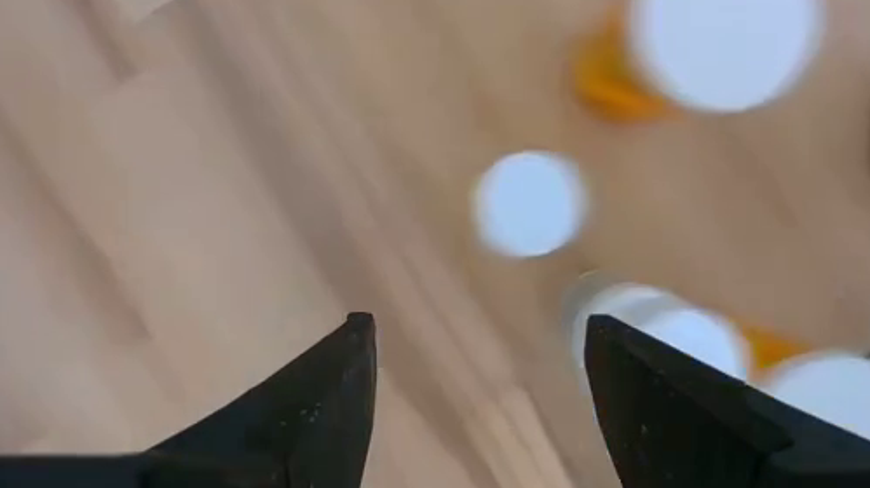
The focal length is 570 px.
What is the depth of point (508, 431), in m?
0.36
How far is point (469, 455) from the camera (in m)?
0.37
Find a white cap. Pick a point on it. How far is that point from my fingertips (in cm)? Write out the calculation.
Where the fingertips would meet: at (491, 333), depth ≈ 10.9 cm
White cap: at (724, 28), depth ≈ 13.0 cm
Forward = object depth - fingertip depth = 13.0 - 10.9 = 2.1 cm
Right of the fingertips ≈ 5.6 cm
Down from the fingertips ≈ -6.6 cm
Straight-line distance = √(forward² + right² + down²) = √(2.1² + 5.6² + (-6.6)²) = 8.9 cm
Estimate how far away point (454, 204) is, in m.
0.20
